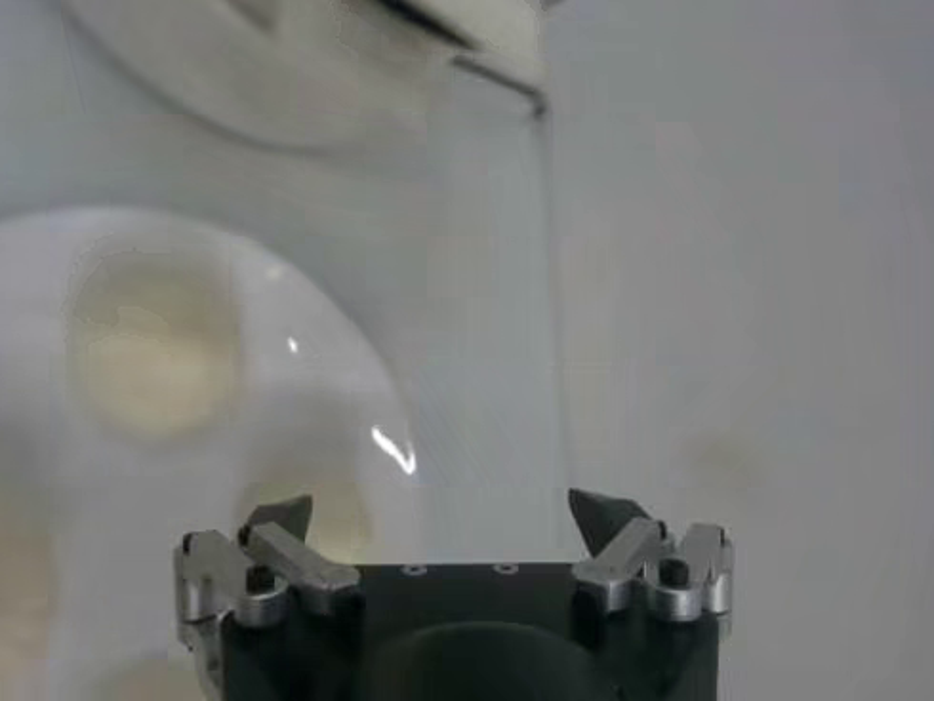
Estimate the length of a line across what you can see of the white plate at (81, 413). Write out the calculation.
Actual span ≈ 19.5 cm
Endpoints: (0, 224), (173, 629)
Apparent span = sqrt((173 - 0)^2 + (629 - 224)^2) = 440 px
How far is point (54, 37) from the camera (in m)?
0.310
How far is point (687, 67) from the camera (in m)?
0.540
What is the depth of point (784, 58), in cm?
48.8
